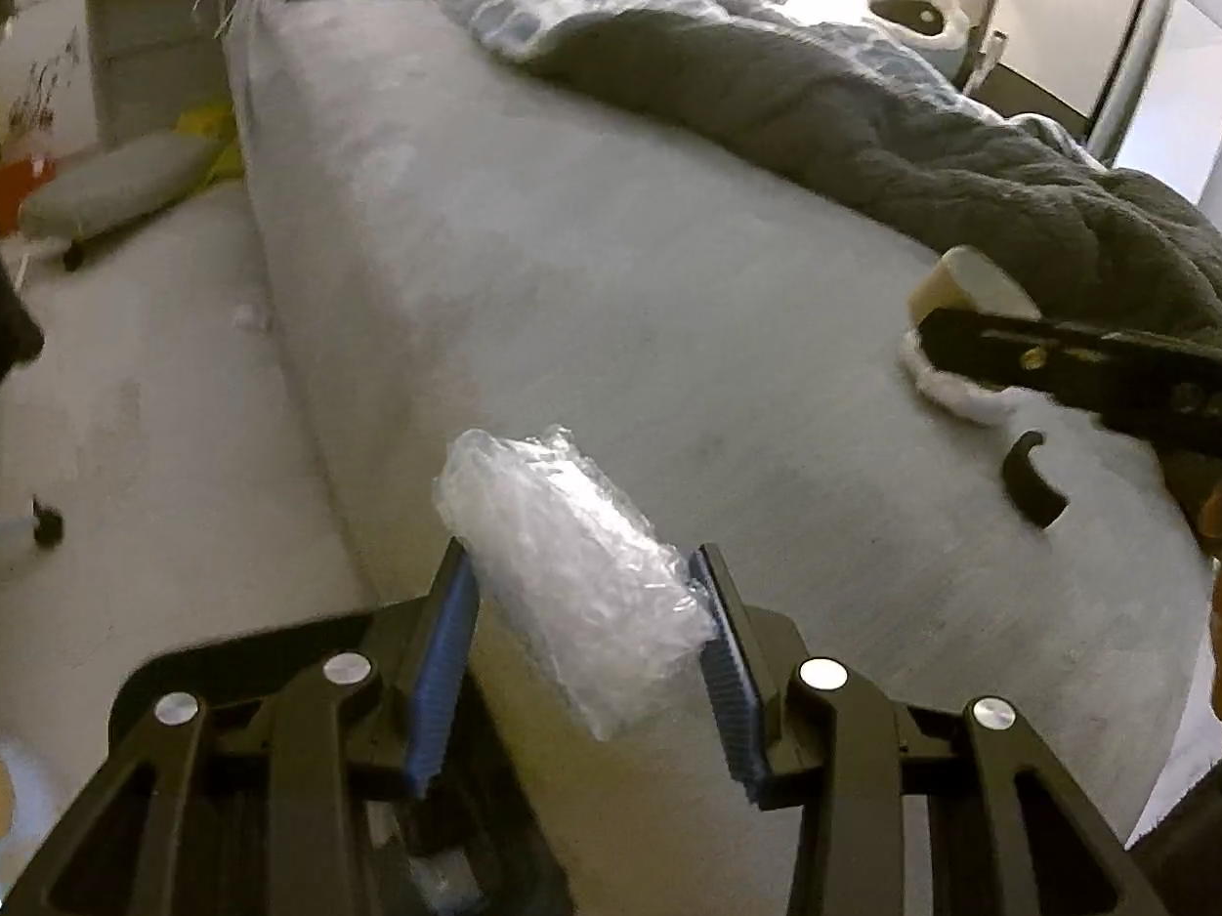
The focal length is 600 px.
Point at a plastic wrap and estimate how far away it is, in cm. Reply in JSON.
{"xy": [606, 605], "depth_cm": 10.0}
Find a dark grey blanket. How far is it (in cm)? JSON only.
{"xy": [638, 20], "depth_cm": 42.2}
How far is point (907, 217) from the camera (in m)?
0.402
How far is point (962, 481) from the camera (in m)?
0.231
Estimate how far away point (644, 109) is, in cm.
47.8
